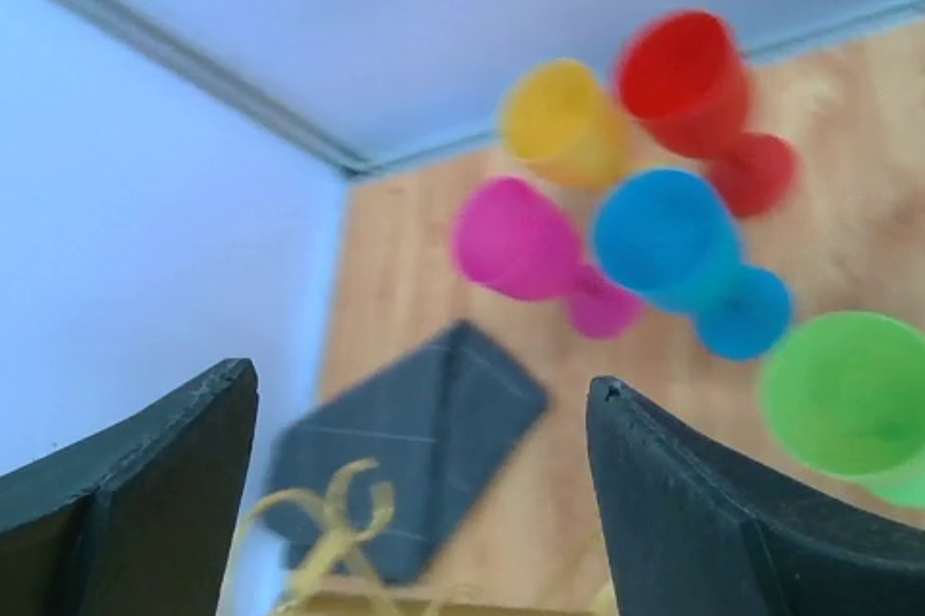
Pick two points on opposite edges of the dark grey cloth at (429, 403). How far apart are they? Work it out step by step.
Physical span ≈ 21.3 cm
Opposite edges: (349, 506), (485, 334)
Apparent span = √((485 - 349)² + (506 - 334)²) = 219 px
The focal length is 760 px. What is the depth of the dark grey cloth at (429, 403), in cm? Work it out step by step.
Depth = focal length · physical span / apparent span = 760 · 21.3 / 219 = 73.9 cm
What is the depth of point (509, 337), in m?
0.709
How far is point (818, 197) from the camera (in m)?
0.565
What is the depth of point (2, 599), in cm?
6.1
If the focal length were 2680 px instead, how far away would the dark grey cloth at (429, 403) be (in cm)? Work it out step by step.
Depth = focal length · physical span / apparent span = 2680 · 21.3 / 219 = 260.7 cm
